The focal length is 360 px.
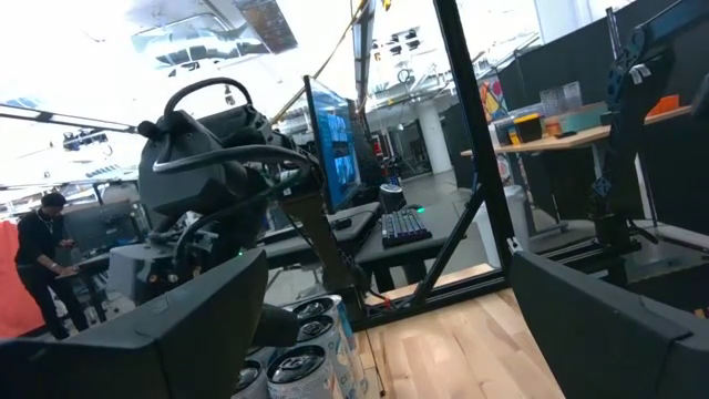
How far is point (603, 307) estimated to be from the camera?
72 mm

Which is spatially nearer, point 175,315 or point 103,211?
point 175,315

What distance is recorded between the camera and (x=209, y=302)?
7.3 cm

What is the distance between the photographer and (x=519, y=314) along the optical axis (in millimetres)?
671

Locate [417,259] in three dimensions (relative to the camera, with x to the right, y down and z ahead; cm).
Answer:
(18.3, 17.6, 110.7)

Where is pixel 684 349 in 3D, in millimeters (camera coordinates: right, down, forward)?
(52, 23, 56)

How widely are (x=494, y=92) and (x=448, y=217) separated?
3209 mm

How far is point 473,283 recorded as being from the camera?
2.728 ft

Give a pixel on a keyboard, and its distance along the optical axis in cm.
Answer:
[404,226], 122.8 cm

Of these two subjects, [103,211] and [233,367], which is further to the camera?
[103,211]

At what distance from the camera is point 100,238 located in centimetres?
387.0

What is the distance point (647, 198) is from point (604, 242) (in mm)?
2919

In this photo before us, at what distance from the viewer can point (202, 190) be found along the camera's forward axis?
252 millimetres

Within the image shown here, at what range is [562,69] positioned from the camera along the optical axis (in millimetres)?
3358

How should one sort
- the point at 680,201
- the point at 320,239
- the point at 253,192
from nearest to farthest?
the point at 253,192 → the point at 320,239 → the point at 680,201

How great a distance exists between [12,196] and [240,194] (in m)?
5.46

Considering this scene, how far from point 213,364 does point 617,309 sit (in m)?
0.08

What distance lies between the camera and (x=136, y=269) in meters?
0.26
